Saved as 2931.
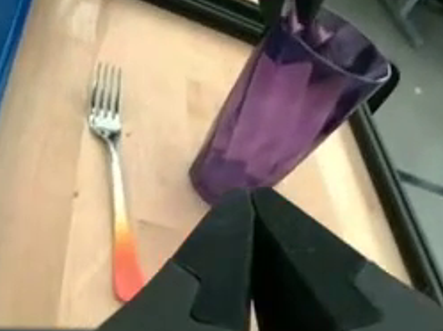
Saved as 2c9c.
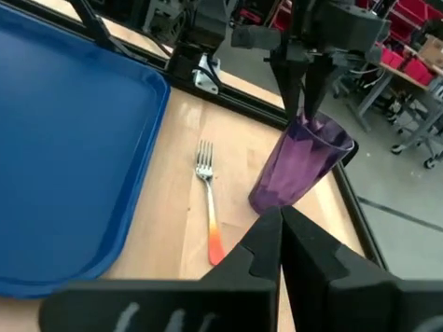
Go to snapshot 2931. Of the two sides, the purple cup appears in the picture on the right.
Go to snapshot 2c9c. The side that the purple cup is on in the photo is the right.
